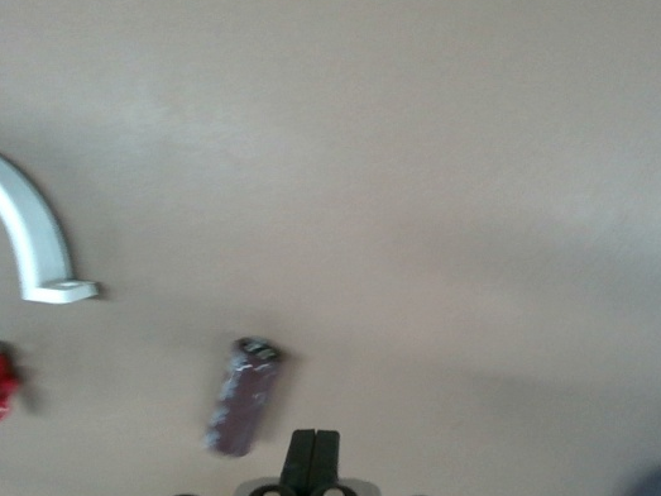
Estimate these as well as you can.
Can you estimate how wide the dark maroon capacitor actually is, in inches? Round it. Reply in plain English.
The breadth of the dark maroon capacitor is about 1 inch.
